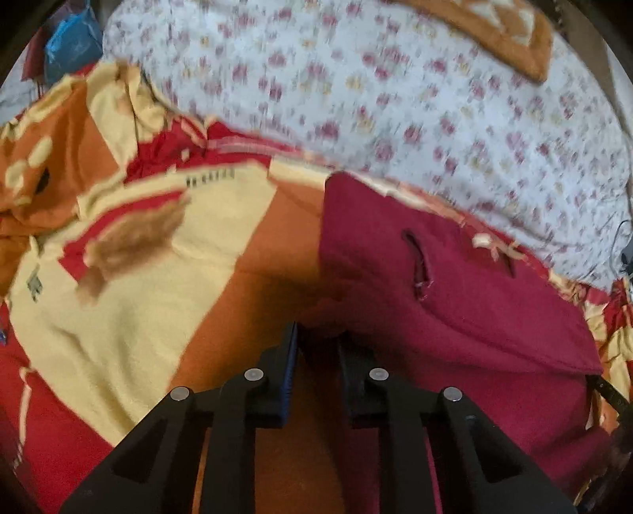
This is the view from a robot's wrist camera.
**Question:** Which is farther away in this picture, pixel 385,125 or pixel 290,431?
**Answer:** Pixel 385,125

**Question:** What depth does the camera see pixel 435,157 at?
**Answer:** 286 millimeters

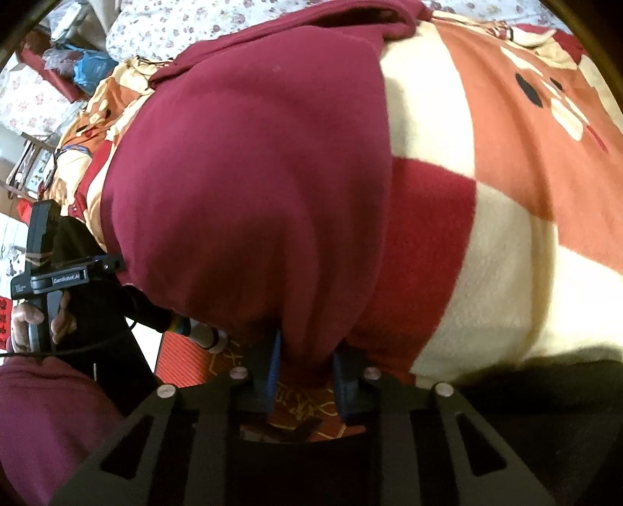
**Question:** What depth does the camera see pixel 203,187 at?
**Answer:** 123 millimeters

